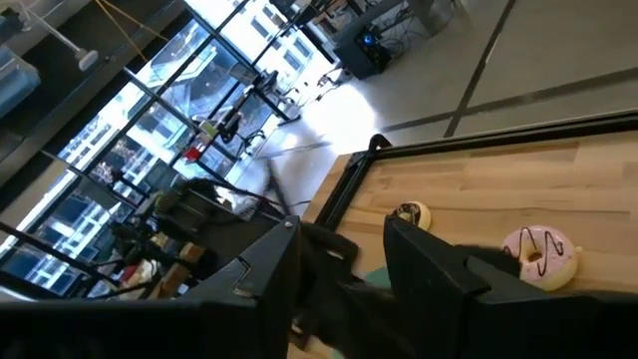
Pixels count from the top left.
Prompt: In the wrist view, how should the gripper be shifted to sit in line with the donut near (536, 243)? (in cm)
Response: Just 26.0 cm right and 16.0 cm down.

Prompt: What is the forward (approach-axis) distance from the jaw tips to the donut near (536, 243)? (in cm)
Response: The donut near (536, 243) is 24.6 cm ahead.

